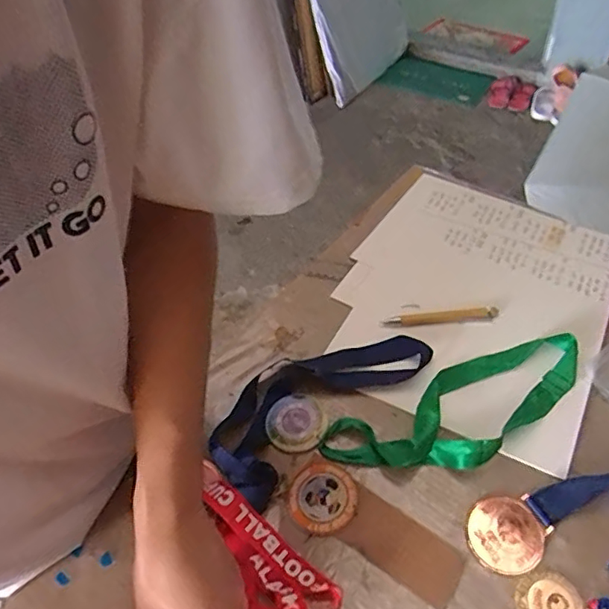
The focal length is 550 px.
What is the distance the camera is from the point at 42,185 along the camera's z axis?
0.816 feet

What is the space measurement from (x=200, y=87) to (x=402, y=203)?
0.525 meters

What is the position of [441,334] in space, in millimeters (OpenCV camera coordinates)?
(165, 35, 655)

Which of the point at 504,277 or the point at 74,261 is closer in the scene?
the point at 74,261

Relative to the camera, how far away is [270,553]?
18.50 inches

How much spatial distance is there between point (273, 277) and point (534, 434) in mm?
1265

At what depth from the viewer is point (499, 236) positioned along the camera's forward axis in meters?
0.696

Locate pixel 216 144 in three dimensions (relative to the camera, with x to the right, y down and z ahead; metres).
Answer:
(-0.049, -0.090, 0.307)

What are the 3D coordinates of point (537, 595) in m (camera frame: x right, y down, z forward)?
(0.185, 0.230, 0.437)

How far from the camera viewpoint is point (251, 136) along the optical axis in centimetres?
30.6

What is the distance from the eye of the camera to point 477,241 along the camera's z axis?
69.3 centimetres

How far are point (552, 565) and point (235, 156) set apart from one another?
0.408 meters

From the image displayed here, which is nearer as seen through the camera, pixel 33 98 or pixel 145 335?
pixel 33 98

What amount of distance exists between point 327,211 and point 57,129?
1818 millimetres

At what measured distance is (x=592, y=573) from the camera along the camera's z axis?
44.3cm

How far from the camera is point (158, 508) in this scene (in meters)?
0.399

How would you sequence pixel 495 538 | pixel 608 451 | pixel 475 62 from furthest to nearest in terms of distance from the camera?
1. pixel 475 62
2. pixel 608 451
3. pixel 495 538

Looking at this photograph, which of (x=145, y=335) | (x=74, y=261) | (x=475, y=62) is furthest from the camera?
(x=475, y=62)

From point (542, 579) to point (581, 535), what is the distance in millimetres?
51

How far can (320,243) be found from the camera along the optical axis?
1885 millimetres

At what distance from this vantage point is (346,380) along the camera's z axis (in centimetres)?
57.6

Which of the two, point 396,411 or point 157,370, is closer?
point 157,370

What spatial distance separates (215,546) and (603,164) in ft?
3.949
